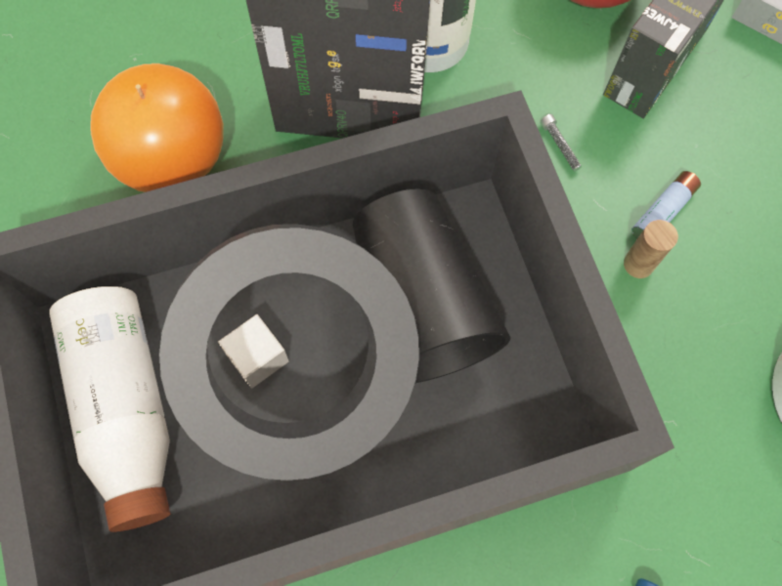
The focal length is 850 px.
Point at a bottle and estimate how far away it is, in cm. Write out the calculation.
Location: (113, 402)
Opposite edges: (89, 289), (140, 525)
Apparent size = √((140 - 89)² + (525 - 289)²) = 241 px
Physical size ≈ 12.3 cm
Depth = focal length · physical size / apparent size = 850 · 12.3 / 241 = 43.4 cm
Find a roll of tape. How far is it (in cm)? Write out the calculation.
Location: (321, 434)
Opposite edges: (174, 296), (403, 410)
Apparent size = √((403 - 174)² + (410 - 296)²) = 256 px
Physical size ≈ 11.5 cm
Depth = focal length · physical size / apparent size = 850 · 11.5 / 256 = 38.2 cm
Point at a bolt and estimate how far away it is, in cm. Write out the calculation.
Location: (560, 141)
Opposite edges: (545, 116), (577, 169)
Apparent size = √((577 - 545)² + (169 - 116)²) = 62 px
Physical size ≈ 3.9 cm
Depth = focal length · physical size / apparent size = 850 · 3.9 / 62 = 53.5 cm
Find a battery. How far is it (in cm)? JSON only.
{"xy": [670, 201], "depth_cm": 50.1}
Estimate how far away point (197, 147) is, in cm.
47.1
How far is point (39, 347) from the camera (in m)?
0.469
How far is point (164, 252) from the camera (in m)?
0.473
